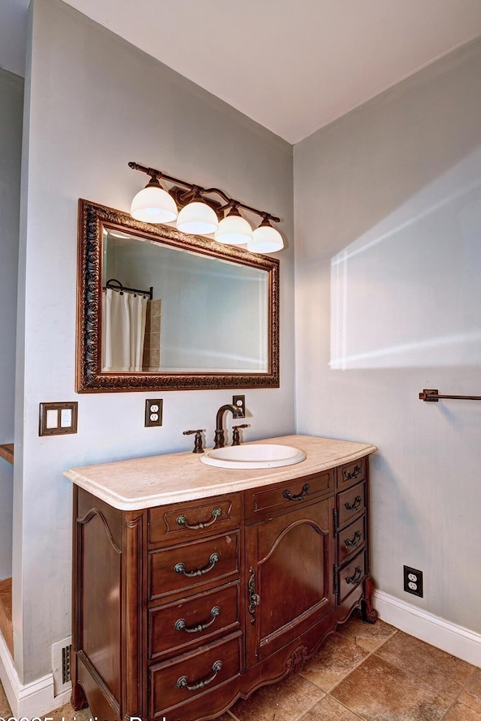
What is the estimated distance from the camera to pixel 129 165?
1.70 m

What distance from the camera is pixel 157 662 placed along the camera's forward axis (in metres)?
1.12

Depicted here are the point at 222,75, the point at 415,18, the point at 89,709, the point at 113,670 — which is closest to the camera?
the point at 113,670

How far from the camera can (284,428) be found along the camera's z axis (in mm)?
2346

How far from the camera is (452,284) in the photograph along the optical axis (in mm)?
1772

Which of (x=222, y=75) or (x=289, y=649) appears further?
(x=222, y=75)

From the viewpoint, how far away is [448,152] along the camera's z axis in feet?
5.94

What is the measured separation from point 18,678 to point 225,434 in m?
1.20

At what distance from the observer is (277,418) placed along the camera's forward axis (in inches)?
91.1

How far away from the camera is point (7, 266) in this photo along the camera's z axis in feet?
6.23

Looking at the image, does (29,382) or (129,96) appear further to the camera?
(129,96)

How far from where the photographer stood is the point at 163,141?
1.86m

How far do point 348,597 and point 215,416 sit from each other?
1.02 m

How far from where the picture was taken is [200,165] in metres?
2.00

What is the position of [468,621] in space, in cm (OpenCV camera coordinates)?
(97, 111, 165)

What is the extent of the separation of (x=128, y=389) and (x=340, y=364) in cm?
116

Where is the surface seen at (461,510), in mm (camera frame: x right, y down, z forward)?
(963, 654, 1699)

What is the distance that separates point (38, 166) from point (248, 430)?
1.49 m

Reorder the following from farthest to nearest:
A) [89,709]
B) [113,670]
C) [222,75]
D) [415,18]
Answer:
[222,75] > [415,18] > [89,709] > [113,670]

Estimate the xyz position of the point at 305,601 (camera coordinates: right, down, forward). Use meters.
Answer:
(0.25, 0.93, 1.51)

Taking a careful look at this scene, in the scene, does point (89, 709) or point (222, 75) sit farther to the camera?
point (222, 75)

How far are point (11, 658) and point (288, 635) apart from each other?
3.41ft

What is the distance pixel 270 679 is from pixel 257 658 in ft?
0.38
